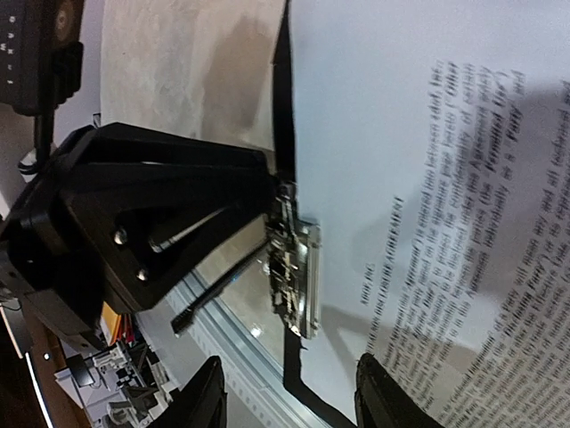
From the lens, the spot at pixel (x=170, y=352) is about 19.1 in away.
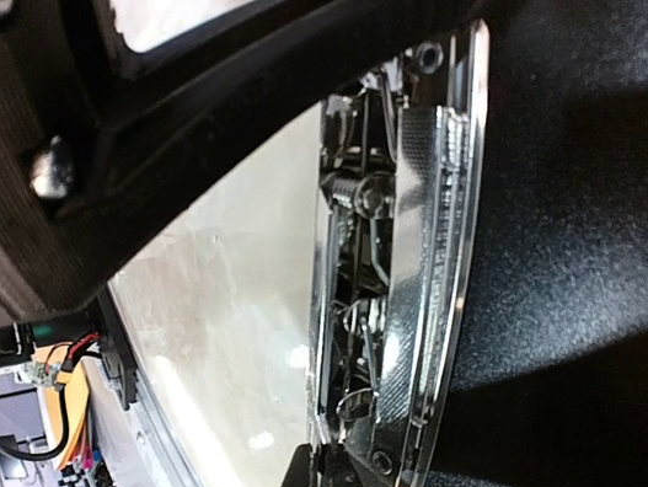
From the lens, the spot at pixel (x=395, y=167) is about 3.0 in away.
